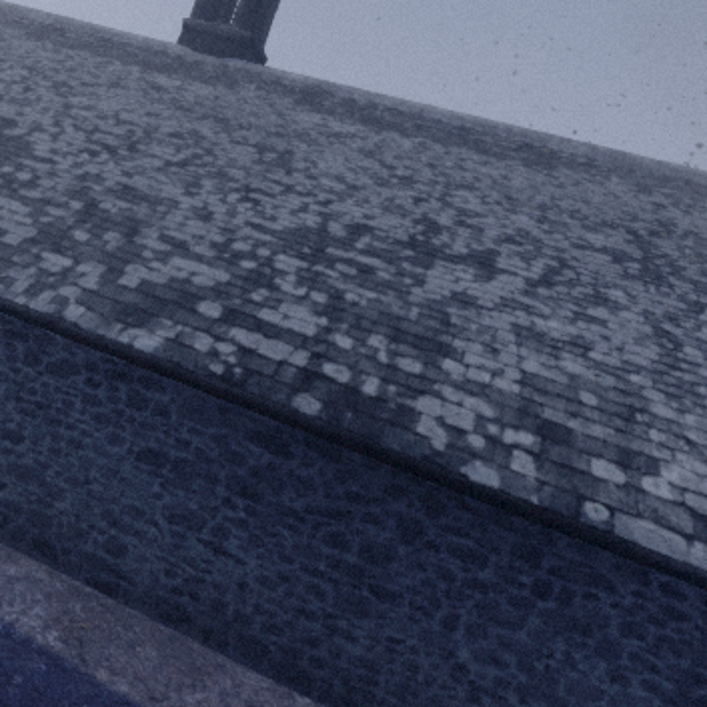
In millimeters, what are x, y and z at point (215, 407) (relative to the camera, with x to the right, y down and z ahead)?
(-1703, 617, 7767)

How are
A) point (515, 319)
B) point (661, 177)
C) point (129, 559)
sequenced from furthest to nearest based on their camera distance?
point (661, 177), point (515, 319), point (129, 559)

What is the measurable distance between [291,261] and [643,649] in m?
6.04

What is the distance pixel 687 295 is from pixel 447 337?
4127mm

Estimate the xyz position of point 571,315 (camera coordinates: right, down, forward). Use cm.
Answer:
(300, -62, 954)

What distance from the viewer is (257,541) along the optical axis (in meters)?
7.75

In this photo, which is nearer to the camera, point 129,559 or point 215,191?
point 129,559

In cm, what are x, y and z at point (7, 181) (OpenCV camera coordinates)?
(-570, -282, 959)

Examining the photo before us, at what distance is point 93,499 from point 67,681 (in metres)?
2.15

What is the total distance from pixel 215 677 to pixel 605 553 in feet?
14.2

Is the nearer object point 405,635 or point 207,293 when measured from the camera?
point 405,635

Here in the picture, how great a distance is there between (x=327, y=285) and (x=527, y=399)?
2989mm

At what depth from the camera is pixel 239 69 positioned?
46.0 ft

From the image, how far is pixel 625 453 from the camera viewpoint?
26.3ft

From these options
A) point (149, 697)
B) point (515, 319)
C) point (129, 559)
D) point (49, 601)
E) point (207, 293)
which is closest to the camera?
point (149, 697)

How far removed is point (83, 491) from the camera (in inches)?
313

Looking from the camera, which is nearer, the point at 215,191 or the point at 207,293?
the point at 207,293

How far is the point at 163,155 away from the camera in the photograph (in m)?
11.1

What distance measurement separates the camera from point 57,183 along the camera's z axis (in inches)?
387

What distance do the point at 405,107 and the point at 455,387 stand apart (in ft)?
26.3

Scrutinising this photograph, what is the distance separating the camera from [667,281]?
1057 cm

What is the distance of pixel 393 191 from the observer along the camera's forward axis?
37.3ft

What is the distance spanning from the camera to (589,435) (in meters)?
8.09
